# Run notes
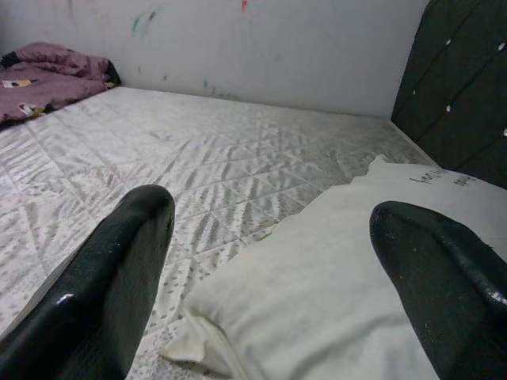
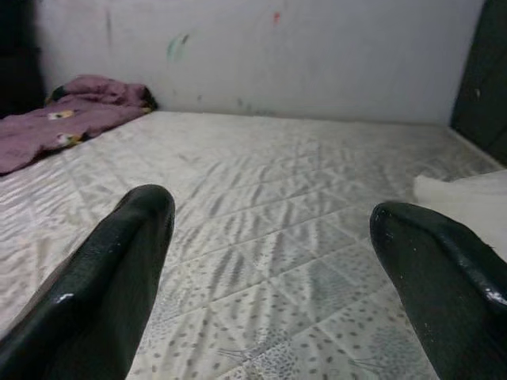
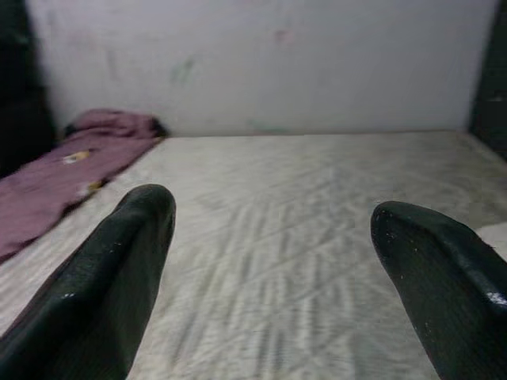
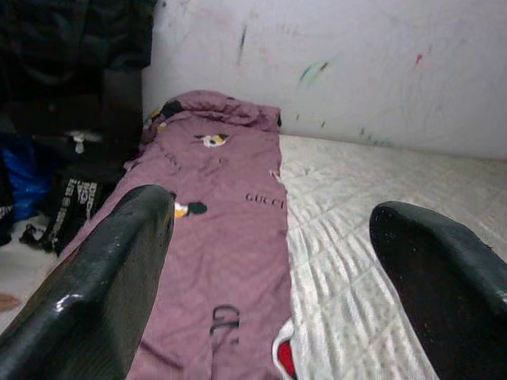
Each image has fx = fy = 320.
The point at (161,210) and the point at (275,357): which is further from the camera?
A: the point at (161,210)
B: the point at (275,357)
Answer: B
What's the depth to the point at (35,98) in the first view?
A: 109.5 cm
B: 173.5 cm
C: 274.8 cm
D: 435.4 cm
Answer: A
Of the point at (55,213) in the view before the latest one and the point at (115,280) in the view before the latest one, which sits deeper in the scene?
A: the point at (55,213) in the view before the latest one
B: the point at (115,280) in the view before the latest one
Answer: A
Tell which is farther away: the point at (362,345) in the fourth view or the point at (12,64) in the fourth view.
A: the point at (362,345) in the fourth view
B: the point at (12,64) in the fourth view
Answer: B
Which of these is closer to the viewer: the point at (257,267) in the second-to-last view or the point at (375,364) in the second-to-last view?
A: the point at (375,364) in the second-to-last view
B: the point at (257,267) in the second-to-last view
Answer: A
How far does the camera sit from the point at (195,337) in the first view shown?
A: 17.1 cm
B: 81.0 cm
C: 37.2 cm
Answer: C
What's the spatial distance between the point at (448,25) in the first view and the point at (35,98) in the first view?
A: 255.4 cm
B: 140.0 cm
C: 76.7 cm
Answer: B
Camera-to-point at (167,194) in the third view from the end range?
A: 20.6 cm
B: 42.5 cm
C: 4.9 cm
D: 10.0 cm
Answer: D
